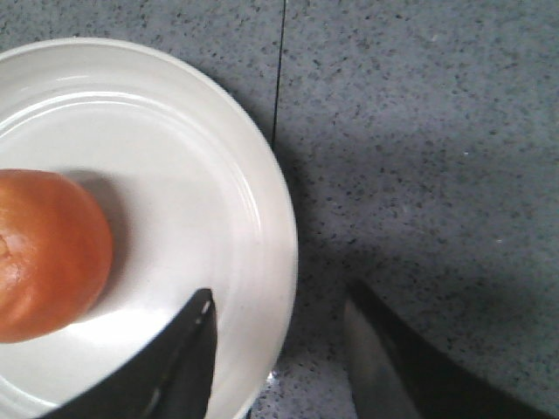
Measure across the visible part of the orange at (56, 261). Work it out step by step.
Actual size ≈ 6.4 cm
Opposite edges: (56, 174), (56, 329)
Apparent size = 329 - 174 = 155 px
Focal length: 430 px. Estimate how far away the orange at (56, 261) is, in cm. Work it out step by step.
Depth = focal length × actual size / apparent size = 430 × 6.4 / 155 = 17.8 cm
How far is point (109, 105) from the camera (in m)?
0.22
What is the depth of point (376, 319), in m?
0.09
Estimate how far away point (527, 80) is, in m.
0.22
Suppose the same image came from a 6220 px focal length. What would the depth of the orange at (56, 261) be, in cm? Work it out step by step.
Depth = focal length × actual size / apparent size = 6220 × 6.4 / 155 = 256.8 cm
